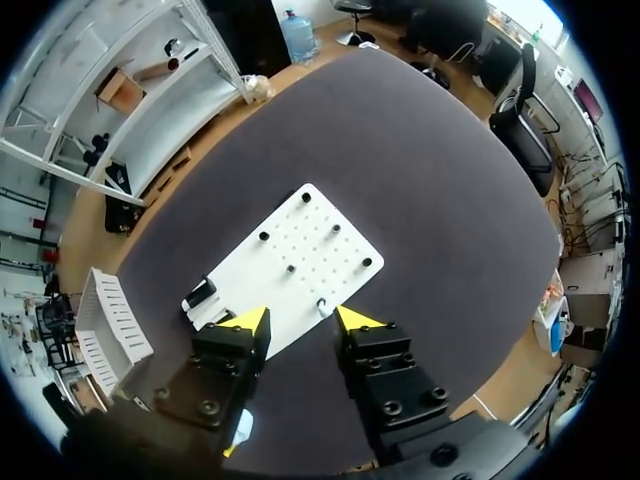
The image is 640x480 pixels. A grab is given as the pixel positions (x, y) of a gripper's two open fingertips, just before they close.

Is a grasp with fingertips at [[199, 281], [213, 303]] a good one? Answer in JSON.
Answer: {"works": true}

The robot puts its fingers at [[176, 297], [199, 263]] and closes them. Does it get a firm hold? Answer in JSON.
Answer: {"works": false, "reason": "misses"}

